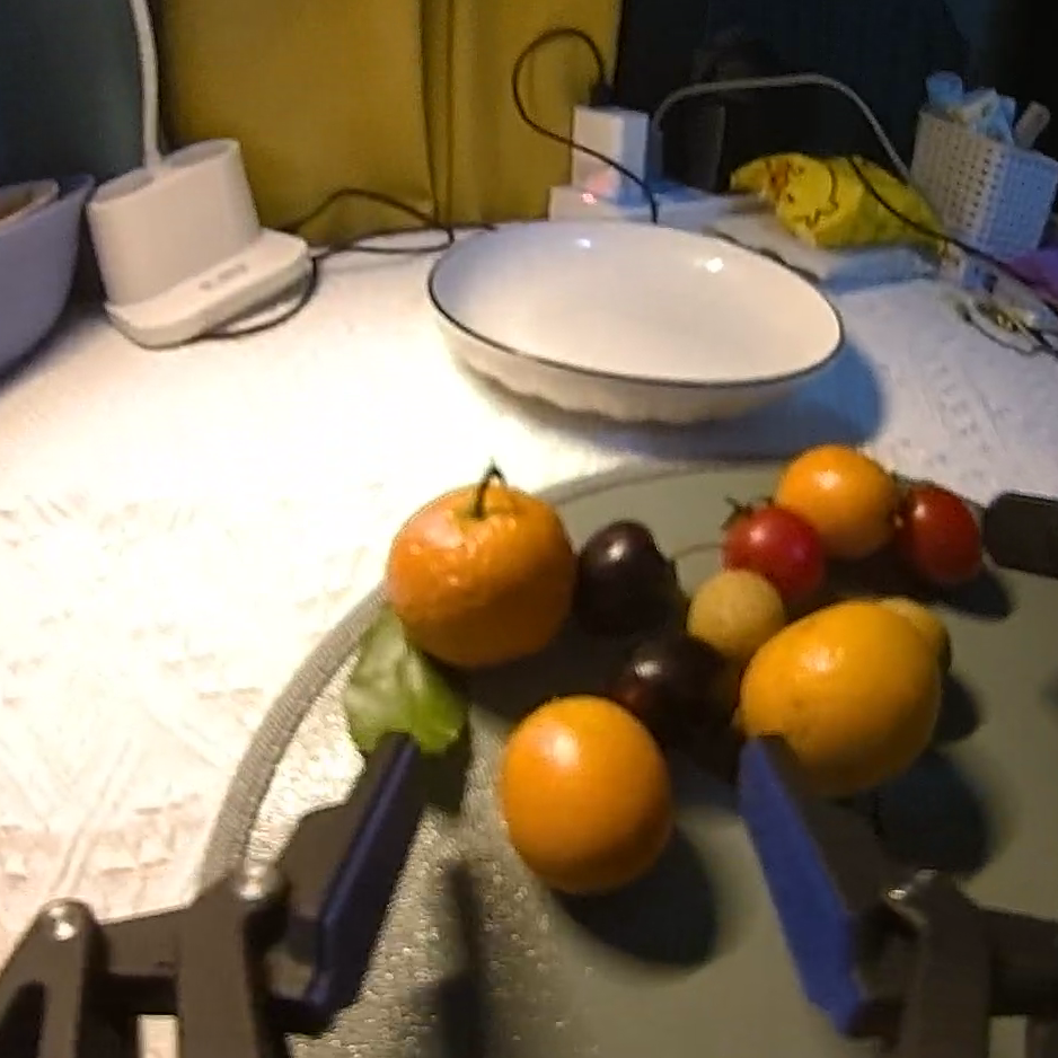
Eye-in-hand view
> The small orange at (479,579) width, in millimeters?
42 millimeters.
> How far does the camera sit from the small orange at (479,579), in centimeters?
14.3 centimeters.
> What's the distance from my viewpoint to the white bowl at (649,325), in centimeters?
29.6 centimeters.
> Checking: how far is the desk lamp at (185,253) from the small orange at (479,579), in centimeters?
28.3 centimeters.
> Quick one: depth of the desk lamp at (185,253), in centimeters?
28.4 centimeters.
